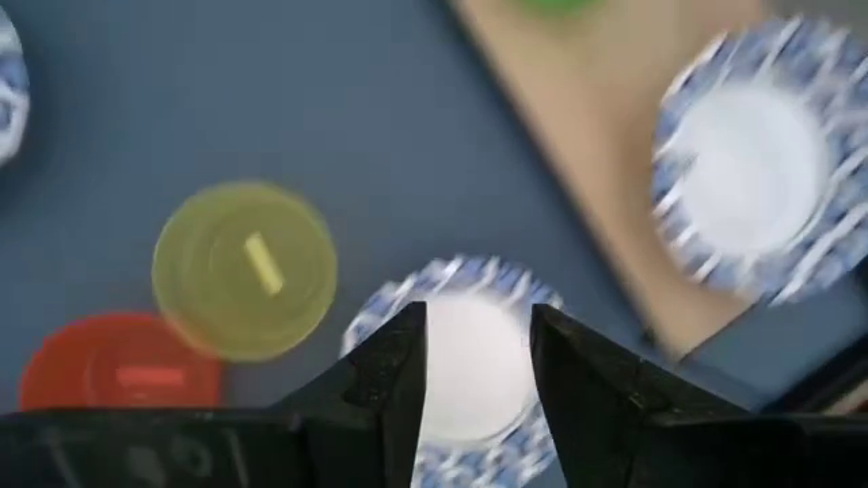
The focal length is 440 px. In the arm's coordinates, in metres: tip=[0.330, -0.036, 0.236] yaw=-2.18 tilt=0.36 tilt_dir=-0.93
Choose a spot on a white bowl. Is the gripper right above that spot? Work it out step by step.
White bowl: at (467, 393)
Where the gripper would land: (413, 262)
Offset right in the picture ≈ 0.044 m
Offset up in the picture ≈ -0.105 m
Picture right, in the arm's axes = (cos(yaw), sin(yaw)) = (cos(-2.18), sin(-2.18)) = (-0.572, -0.820)
Picture up, in the arm's axes = (-sin(yaw), cos(yaw)) = (0.820, -0.572)
Move = offset right * picture right + offset up * picture up = 0.044 * (-0.572, -0.820) + (-0.105) * (0.820, -0.572) = (-0.111, 0.024) m
Goal = tip + move = (0.330, -0.036) + (-0.111, 0.024) = (0.219, -0.012) m
Distance to move = sqrt((-0.111)^2 + 0.024^2) = 0.114 m
Lined up (within 0.02 m)? 0.114 >= 0.02, so no
